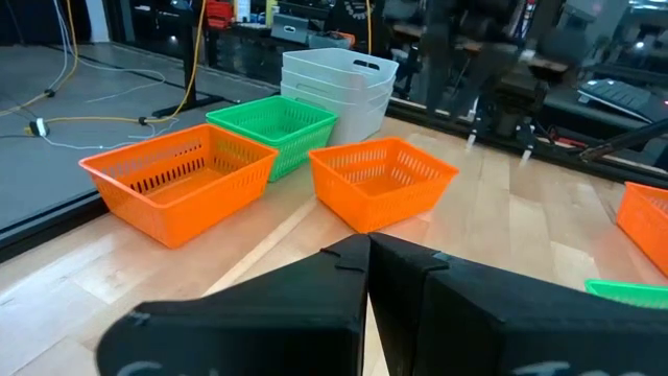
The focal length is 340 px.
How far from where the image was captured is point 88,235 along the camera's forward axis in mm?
315

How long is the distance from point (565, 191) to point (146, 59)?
13.559 ft

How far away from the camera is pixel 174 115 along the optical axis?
8.682 feet

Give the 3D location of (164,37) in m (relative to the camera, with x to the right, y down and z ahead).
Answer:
(-1.720, -1.533, 3.337)

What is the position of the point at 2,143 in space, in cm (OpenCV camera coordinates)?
(-195.0, -27.6, 195.2)

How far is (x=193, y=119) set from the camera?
2671 mm

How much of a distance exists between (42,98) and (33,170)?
1125 mm

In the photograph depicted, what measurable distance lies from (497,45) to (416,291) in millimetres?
320

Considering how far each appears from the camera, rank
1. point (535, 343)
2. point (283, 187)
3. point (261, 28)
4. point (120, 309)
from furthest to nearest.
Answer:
1. point (261, 28)
2. point (283, 187)
3. point (120, 309)
4. point (535, 343)

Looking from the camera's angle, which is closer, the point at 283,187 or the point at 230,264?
the point at 230,264

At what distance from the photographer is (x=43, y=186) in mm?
1682

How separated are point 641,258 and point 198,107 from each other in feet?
9.951

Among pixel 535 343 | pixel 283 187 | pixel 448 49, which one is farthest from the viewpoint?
pixel 283 187

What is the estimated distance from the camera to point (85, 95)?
269.6 cm

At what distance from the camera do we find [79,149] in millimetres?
2032

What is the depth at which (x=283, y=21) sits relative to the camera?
6.692ft

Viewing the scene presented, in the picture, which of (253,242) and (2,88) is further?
(2,88)

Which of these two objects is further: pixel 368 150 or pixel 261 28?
pixel 261 28

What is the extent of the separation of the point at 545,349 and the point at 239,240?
0.327m

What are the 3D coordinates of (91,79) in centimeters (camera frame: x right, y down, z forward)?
(-220.6, -99.6, 299.9)

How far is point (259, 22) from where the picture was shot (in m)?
2.274

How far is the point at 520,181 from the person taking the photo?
0.572m

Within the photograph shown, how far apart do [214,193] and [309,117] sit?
0.812 ft
